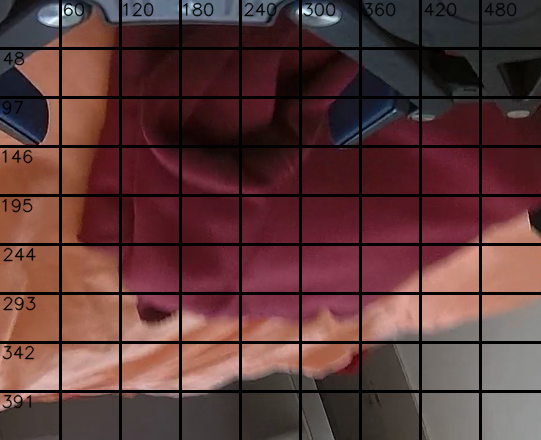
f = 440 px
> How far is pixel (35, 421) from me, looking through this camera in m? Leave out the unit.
1.78
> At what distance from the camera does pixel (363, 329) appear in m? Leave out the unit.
0.84
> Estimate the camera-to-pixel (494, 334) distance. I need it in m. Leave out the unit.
1.80
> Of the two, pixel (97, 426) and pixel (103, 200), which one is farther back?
pixel (97, 426)
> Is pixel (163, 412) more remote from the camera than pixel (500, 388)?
Yes.
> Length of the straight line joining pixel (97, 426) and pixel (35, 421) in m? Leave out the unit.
0.33
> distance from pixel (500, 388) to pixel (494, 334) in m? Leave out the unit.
0.25
